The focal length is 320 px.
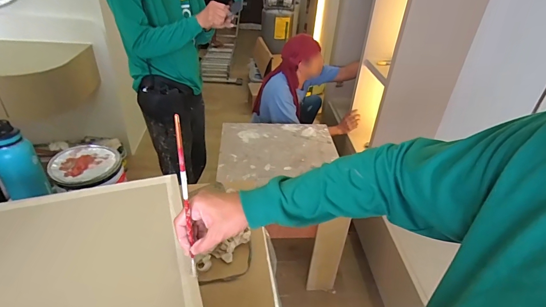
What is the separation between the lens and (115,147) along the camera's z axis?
2183 mm

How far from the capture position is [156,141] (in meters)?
1.466

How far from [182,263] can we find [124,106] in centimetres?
205.0

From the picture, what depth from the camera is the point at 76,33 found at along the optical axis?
6.211ft

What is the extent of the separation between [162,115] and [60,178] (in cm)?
64.5

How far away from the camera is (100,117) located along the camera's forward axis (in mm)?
2284

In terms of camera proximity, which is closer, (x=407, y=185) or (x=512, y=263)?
(x=512, y=263)

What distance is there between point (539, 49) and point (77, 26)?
2304 mm

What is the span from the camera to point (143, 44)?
3.925 ft

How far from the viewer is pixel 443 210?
385 millimetres

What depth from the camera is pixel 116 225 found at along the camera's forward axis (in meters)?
0.652

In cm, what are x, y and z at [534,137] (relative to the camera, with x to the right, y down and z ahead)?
(20.7, -1.2, 25.5)

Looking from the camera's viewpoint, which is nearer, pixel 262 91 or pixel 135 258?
pixel 135 258

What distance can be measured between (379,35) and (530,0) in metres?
0.697

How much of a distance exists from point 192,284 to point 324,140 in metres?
1.194

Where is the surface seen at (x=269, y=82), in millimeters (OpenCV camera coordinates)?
(-21, -425, 1932)

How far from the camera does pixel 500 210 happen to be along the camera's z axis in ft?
0.905

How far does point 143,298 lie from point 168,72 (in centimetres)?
95.4

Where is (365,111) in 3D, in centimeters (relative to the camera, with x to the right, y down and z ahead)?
(52.5, -23.9, 182.6)

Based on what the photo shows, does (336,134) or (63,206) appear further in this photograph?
(336,134)

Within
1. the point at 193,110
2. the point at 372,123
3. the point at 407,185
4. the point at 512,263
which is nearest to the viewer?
the point at 512,263

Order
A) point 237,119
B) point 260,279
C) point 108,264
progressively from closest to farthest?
point 108,264
point 260,279
point 237,119

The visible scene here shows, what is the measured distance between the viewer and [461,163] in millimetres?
353
